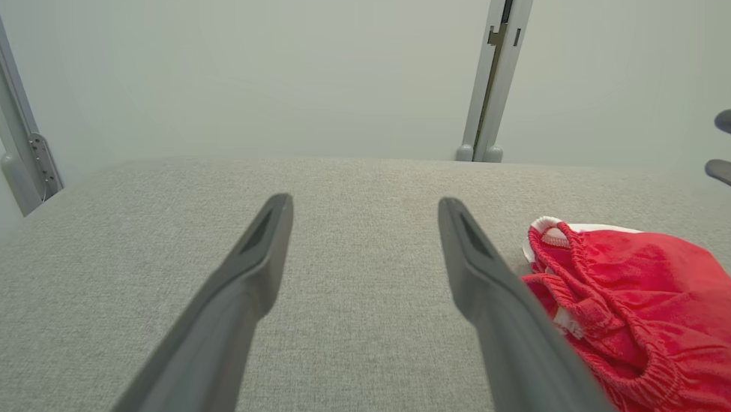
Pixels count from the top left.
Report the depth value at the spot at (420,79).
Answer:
about 77.4 centimeters
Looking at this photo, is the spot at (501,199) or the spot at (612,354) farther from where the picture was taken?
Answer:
the spot at (501,199)
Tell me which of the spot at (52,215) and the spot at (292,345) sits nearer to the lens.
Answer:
the spot at (292,345)
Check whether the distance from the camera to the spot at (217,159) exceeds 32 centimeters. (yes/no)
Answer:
yes
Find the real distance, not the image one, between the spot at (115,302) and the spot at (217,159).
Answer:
about 23.1 centimeters
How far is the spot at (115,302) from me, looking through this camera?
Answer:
about 24.9 centimeters
